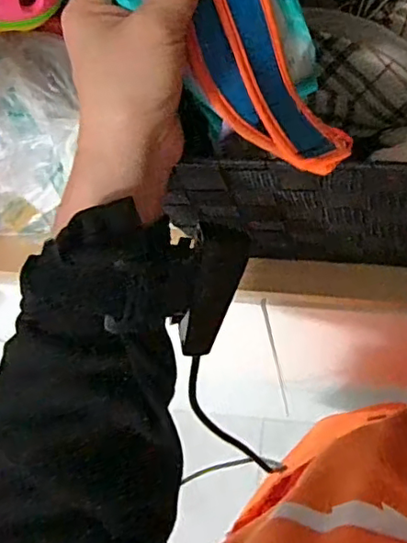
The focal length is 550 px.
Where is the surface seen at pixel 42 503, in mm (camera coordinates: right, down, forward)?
(-67, 96, 272)

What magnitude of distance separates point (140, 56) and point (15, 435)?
18.3 cm

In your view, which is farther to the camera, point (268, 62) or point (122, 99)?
point (268, 62)

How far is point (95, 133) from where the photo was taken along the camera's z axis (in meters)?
0.27

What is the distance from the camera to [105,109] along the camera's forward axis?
0.26 metres

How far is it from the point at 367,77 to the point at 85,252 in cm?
30.6

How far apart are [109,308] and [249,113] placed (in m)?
0.12

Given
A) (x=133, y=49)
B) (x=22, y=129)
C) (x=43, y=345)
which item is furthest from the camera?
(x=22, y=129)

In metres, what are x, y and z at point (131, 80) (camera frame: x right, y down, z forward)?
(-0.034, -0.089, 0.253)

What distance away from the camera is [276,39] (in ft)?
0.99

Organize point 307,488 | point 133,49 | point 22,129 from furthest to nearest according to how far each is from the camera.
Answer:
1. point 22,129
2. point 307,488
3. point 133,49

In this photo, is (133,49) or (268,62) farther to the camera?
(268,62)

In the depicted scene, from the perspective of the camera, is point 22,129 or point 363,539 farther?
point 22,129

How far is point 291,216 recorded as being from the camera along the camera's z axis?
0.36m

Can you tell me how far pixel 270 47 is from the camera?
30.2cm

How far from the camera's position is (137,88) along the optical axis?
25.3cm

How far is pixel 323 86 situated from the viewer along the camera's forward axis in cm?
45.8

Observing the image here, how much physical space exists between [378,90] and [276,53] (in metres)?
0.18

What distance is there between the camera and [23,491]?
0.903 feet

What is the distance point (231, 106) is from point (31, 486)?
20.3 cm

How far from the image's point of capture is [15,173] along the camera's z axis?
1.570ft

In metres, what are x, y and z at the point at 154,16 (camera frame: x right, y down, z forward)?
(-0.025, -0.123, 0.254)

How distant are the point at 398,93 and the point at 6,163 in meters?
0.34
